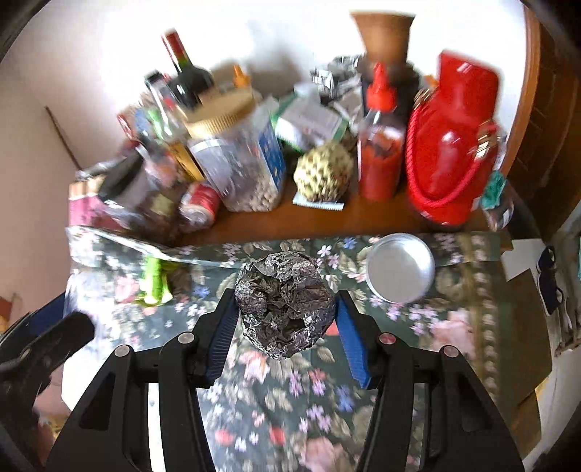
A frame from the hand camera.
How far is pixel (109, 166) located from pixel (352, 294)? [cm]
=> approx. 57.2 centimeters
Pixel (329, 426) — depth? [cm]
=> approx. 16.0 centimeters
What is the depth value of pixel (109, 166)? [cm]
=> approx. 39.8 centimeters
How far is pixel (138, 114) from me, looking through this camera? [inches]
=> approx. 19.1 inches
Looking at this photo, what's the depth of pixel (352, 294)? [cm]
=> approx. 23.1 centimeters
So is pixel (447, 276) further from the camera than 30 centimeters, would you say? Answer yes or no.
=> no
